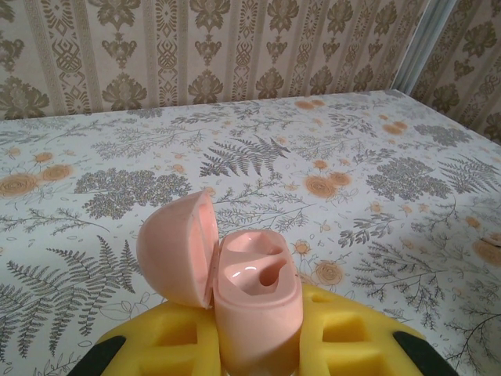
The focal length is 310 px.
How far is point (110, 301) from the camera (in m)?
0.253
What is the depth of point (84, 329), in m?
0.234
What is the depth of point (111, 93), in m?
0.483
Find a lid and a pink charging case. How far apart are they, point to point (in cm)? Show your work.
Lid: at (176, 247), depth: about 6.2 cm
Pink charging case: at (254, 301), depth: about 6.2 cm
Offset in the image plane: about 1.9 cm
Depth offset = 6.2 - 6.2 = 0.0 cm
Total distance = sqrt(offset in the image plane^2 + depth offset^2) = sqrt(1.9^2 + 0.0^2) = 1.9 cm
